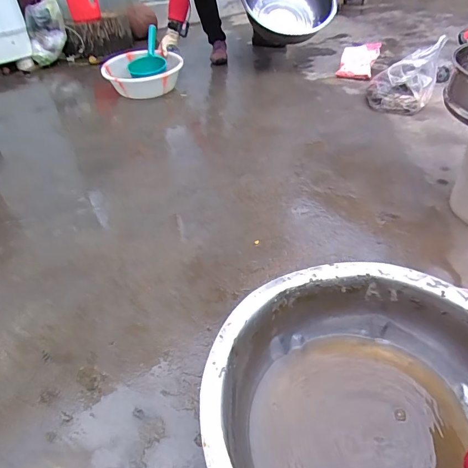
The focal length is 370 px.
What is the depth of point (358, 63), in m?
1.63
